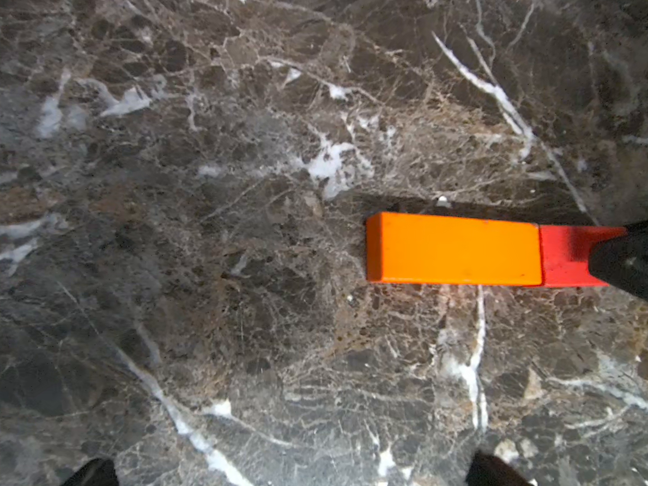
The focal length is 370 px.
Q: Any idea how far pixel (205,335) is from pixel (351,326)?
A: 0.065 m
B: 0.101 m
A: A
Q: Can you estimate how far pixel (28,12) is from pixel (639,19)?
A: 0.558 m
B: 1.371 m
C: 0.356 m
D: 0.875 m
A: C
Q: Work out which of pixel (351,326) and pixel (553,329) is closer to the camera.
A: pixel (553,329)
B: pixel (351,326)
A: B
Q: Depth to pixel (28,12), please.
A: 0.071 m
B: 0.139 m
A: B
